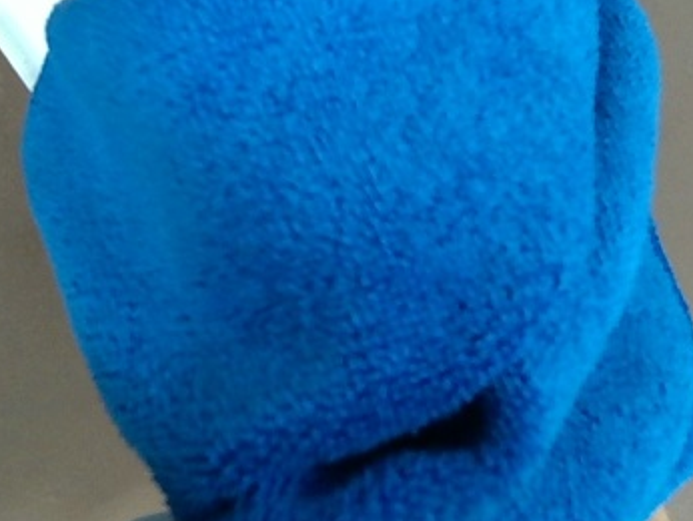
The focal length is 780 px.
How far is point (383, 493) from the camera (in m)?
0.087
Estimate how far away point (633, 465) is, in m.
0.099
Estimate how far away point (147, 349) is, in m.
0.104
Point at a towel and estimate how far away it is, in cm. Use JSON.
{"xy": [379, 277], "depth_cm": 8.9}
